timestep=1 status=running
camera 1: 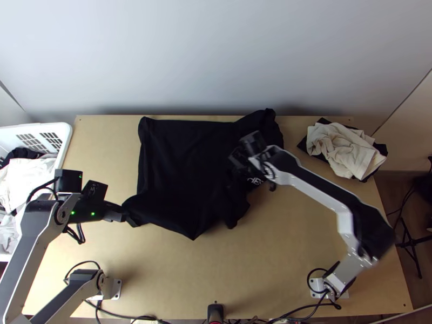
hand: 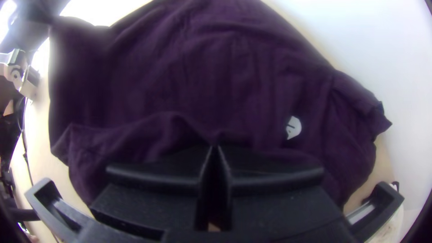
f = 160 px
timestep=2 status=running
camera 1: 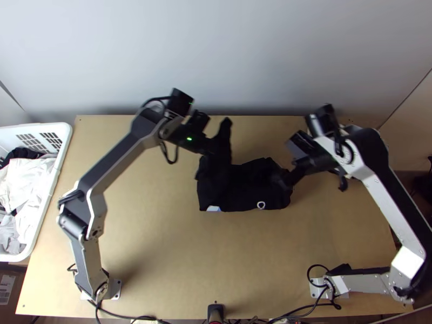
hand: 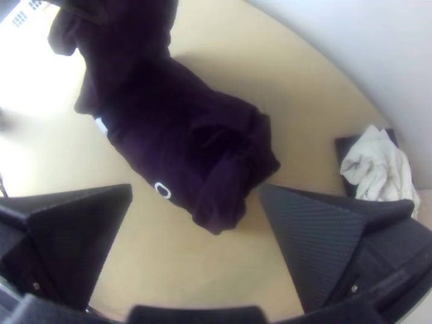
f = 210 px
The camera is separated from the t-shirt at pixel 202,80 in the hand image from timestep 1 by 8.3 inches.
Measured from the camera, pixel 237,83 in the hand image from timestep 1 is 8.4 inches away.
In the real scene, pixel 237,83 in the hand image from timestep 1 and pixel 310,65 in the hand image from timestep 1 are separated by 5.7 inches, point to point.
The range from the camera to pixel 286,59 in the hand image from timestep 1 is 9.2 inches.
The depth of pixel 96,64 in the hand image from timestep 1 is 7.6 inches.
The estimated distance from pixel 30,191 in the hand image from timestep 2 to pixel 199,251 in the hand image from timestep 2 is 15.2 inches.
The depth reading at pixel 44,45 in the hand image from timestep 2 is 13.8 inches.
